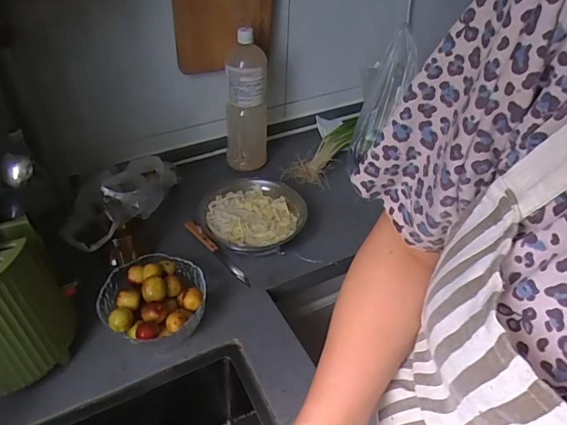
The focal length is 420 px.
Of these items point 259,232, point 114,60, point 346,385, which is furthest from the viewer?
point 114,60

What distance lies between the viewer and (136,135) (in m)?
0.889

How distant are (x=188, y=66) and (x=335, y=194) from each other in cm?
48.6

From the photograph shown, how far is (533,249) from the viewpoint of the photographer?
19.4 centimetres

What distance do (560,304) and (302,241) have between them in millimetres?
637

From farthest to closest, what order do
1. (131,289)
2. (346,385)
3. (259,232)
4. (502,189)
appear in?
(259,232) → (131,289) → (346,385) → (502,189)

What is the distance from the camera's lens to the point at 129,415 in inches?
25.81

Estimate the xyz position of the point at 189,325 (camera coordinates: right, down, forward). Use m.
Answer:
(-0.134, 0.161, 0.591)

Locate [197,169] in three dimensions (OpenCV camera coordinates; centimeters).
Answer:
(-20.9, -10.5, 100.5)

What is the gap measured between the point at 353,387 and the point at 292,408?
242mm

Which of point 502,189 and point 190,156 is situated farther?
point 190,156

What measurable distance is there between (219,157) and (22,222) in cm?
58.7

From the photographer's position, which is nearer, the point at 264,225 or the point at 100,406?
the point at 100,406

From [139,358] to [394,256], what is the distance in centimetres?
42.0

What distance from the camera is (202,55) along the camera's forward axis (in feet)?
3.313

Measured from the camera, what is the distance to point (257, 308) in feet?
2.261

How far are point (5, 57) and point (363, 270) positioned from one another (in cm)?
61.3

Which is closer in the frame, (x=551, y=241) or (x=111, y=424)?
(x=551, y=241)

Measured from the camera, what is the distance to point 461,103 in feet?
0.825

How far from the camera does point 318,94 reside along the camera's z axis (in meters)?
1.141

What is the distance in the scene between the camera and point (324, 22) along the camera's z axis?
1.015m

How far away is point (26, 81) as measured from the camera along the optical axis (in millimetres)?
670

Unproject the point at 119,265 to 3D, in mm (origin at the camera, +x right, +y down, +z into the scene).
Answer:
(-272, 88, 679)
